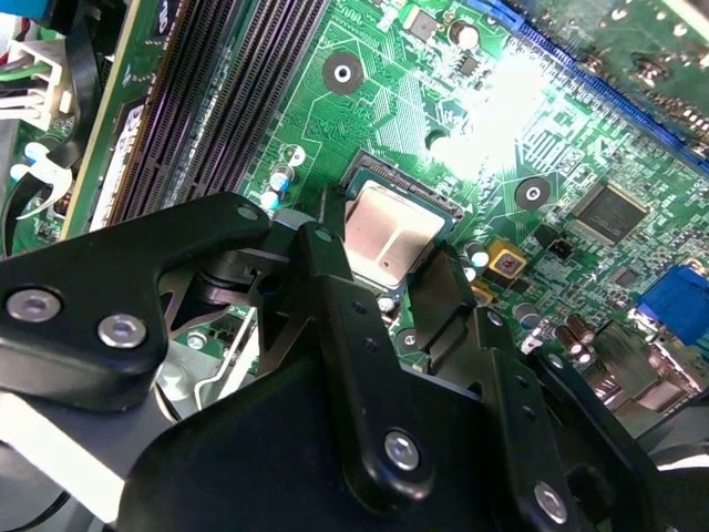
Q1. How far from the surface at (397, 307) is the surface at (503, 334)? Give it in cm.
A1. 6

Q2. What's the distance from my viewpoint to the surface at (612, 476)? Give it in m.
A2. 0.10

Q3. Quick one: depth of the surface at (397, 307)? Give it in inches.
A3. 7

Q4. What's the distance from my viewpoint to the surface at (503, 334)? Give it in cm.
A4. 12

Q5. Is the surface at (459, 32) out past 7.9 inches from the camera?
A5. no

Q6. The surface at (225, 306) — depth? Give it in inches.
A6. 4

